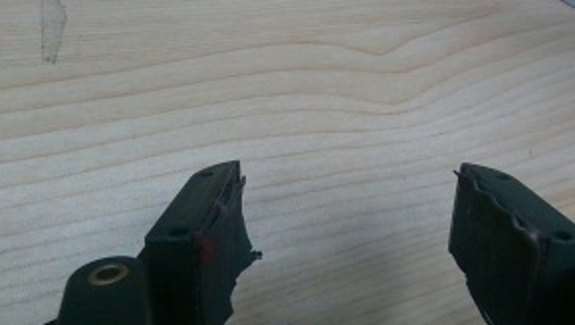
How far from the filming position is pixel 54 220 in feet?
0.411

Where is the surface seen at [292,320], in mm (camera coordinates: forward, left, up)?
(113, -1, -42)

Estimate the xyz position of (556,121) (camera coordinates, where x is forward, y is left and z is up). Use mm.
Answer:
(155, -100, 15)

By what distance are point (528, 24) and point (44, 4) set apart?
0.655 ft

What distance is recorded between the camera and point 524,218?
0.241 feet

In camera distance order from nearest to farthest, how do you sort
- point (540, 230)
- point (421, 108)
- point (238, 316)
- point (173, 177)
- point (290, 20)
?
point (540, 230) < point (238, 316) < point (173, 177) < point (421, 108) < point (290, 20)

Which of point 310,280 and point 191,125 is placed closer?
point 310,280

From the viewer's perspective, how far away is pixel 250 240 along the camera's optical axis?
12.5cm

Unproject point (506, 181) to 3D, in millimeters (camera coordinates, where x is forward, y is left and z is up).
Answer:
(88, -46, -4)

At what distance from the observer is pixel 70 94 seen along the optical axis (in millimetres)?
151

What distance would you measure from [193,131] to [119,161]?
0.081 feet

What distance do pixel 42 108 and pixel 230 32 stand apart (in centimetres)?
7.2

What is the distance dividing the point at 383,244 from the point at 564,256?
0.203ft

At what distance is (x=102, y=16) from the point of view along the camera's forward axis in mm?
172

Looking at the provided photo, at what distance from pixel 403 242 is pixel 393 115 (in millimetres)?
48

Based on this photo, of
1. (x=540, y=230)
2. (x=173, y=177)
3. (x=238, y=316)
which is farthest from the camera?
(x=173, y=177)

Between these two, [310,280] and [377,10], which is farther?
[377,10]

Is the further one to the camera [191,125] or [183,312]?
[191,125]

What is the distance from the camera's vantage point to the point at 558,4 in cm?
19.3

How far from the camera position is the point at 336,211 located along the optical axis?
131mm

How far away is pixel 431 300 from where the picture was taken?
11.7 centimetres

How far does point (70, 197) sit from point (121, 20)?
3.04 inches

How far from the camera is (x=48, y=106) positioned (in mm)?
147
